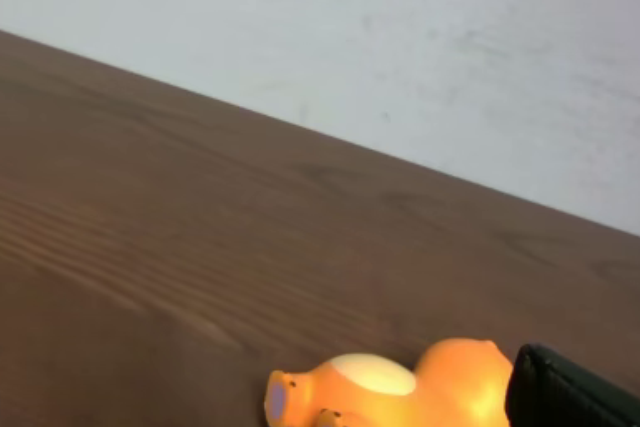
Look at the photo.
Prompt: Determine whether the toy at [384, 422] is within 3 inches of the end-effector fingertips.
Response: No.

